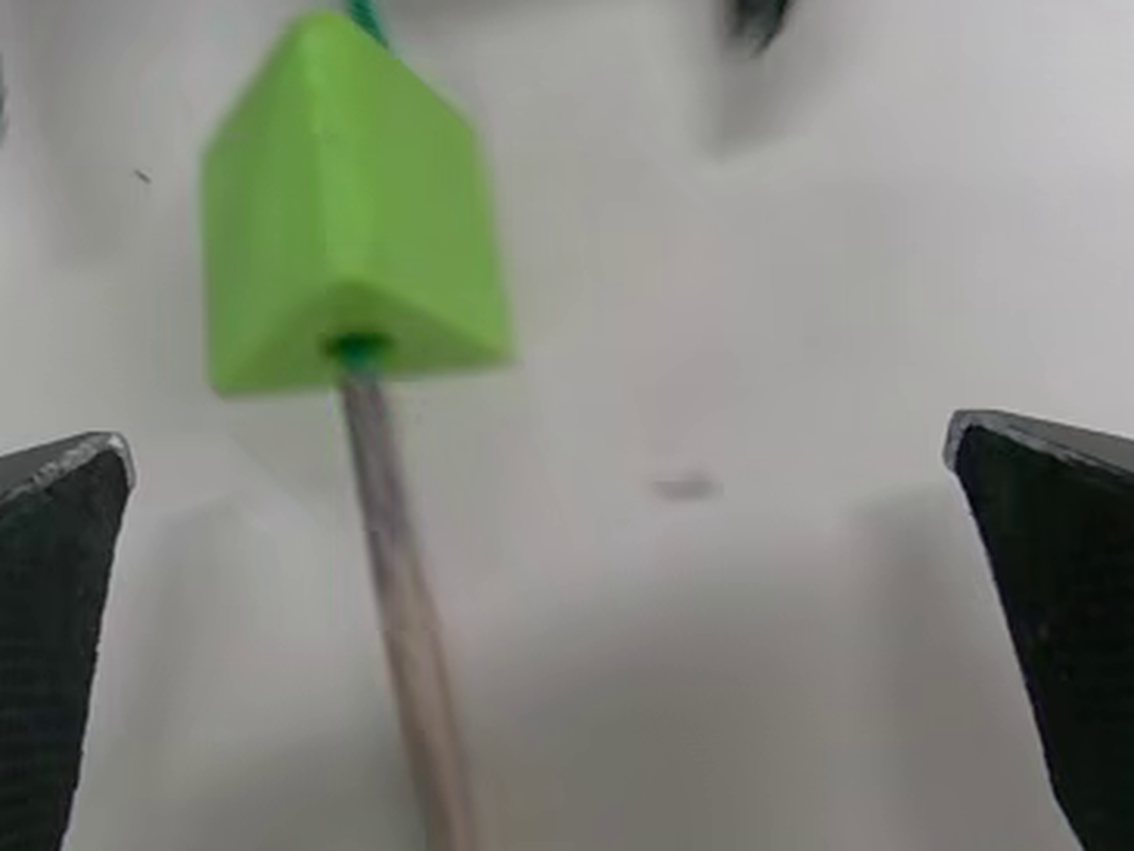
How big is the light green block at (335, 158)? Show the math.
Actual size: about 3.2 cm
Edge pixels: (316, 13), (358, 334)
Size in the image = sqrt((358 - 316)^2 + (334 - 13)^2) = 324 px
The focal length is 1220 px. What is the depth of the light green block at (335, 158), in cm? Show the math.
Depth = focal length * actual size / size in the image = 1220 * 3.2 / 324 = 12.0 cm
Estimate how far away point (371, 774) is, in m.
0.120
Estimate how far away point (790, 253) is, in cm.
13.7
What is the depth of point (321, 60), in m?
0.119
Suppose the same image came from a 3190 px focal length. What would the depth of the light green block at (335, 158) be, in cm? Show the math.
Depth = focal length * actual size / size in the image = 3190 * 3.2 / 324 = 31.5 cm
